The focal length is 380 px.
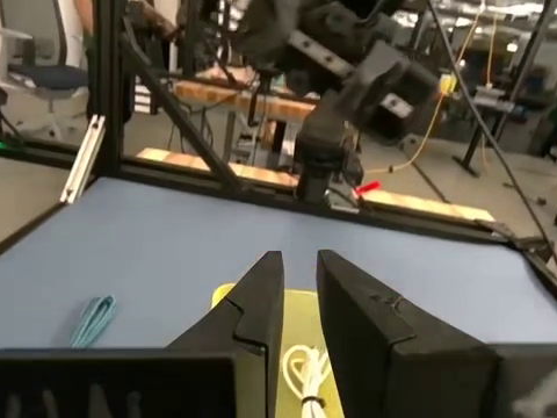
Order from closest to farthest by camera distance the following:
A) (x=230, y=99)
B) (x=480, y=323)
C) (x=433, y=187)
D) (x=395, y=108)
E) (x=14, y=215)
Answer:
(x=395, y=108) → (x=480, y=323) → (x=230, y=99) → (x=14, y=215) → (x=433, y=187)

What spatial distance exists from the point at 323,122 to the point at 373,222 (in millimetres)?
184

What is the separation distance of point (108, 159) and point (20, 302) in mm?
310

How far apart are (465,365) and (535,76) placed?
5142 millimetres

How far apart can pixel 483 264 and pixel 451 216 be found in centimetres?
13.8

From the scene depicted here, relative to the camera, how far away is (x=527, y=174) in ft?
12.91

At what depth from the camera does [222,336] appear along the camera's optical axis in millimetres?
61

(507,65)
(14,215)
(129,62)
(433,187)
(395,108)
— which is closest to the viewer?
(395,108)

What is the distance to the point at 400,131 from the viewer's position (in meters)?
0.28

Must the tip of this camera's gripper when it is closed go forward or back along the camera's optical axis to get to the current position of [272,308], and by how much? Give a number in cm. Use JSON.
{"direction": "back", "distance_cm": 3.8}

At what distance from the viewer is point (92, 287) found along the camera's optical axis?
0.39m

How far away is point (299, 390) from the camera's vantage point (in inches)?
12.47

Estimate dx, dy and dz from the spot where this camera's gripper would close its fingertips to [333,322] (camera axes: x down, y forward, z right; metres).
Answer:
(0.009, -0.020, 0.005)

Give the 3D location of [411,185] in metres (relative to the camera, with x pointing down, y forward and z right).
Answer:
(-0.195, 3.094, 1.081)

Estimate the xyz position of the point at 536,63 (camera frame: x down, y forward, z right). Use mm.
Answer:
(-1566, 4054, 2777)

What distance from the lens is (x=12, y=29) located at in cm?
255.4

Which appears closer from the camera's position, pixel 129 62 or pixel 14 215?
pixel 129 62

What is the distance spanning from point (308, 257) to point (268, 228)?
3.26 inches

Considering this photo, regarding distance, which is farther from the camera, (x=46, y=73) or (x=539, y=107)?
(x=539, y=107)

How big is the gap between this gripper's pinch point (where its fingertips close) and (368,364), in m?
0.04

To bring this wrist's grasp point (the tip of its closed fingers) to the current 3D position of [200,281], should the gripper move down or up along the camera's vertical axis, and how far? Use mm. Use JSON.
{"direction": "down", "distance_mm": 65}

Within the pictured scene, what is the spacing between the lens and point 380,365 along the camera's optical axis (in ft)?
0.21

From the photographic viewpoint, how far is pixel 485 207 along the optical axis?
295.8 cm

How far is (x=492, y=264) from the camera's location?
22.84 inches

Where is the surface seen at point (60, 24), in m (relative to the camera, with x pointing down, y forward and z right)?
(-1.293, 2.587, -1.529)

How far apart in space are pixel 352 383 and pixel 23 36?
3184mm

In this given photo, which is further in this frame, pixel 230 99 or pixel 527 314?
pixel 230 99
